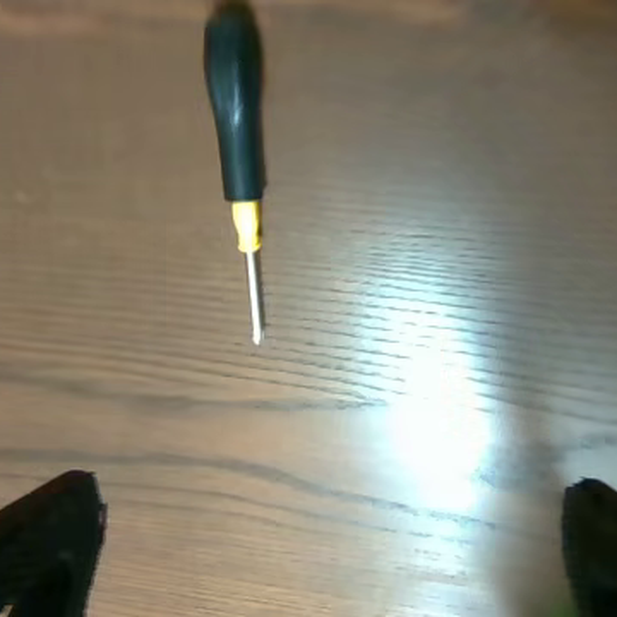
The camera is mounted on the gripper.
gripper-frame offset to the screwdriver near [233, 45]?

left: 4.0 centimeters, then up: 6.9 centimeters, then forward: 17.6 centimeters

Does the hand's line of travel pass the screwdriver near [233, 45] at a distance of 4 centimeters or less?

no

